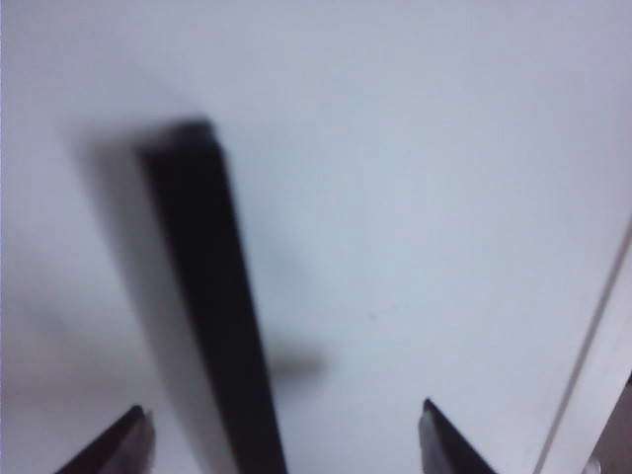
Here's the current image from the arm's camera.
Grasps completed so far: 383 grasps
Pick the farther one: the spot at pixel (211, 295) or the surface at (477, 437). Between the spot at pixel (211, 295) and the surface at (477, 437), the one lying at greater depth is the surface at (477, 437).
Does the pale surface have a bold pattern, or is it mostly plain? Mostly plain
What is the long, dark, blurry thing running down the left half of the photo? A black bar or strip
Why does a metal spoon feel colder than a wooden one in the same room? Metal conducts heat away from your hand faster than wood does.
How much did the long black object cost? Can't tell from the photo
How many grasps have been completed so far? So far, 383 grasps have been completed.
